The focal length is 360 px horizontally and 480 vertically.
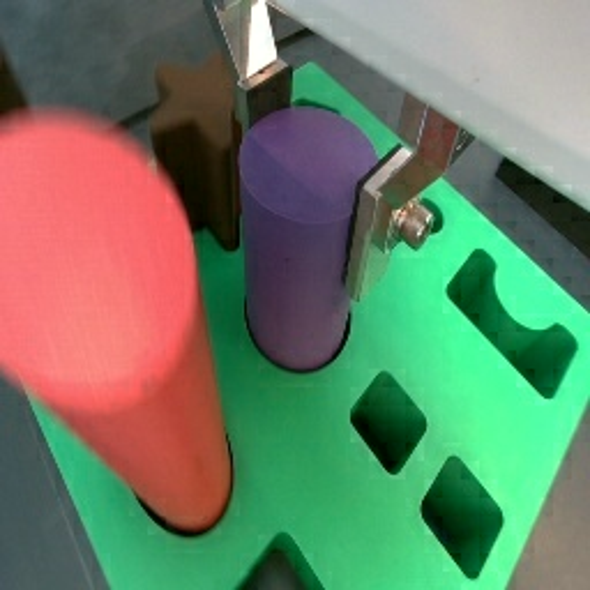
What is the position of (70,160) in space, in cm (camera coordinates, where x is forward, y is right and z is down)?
(6.7, -4.1, -1.9)

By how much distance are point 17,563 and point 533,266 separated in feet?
0.942

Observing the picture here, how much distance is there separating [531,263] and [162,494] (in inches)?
8.24

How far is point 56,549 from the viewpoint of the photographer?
171 millimetres

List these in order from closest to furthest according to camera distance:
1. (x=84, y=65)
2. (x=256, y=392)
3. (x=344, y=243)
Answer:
(x=344, y=243) < (x=256, y=392) < (x=84, y=65)

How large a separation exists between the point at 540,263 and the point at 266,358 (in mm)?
230

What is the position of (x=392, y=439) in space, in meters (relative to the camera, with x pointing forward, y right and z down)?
(0.189, 0.055, 0.056)

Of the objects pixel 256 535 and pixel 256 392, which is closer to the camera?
pixel 256 535

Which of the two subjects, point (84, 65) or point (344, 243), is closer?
point (344, 243)

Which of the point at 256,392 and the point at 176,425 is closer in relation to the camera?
the point at 176,425

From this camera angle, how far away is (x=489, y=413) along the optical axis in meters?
0.163

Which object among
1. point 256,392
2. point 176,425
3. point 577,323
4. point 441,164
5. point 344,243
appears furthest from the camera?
point 577,323

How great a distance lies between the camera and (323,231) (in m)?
0.116

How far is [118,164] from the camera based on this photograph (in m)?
0.067

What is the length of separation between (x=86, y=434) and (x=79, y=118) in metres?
0.272

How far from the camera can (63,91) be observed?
26.4 centimetres

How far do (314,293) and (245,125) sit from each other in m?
0.056

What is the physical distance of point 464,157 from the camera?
31.4 cm

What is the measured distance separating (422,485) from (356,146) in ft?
0.346

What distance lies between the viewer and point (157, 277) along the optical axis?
0.057 metres

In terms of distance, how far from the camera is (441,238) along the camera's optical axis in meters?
0.204

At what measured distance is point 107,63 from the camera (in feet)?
0.908

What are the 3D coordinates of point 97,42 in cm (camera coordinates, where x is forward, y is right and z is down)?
(27.2, -14.4, -14.6)
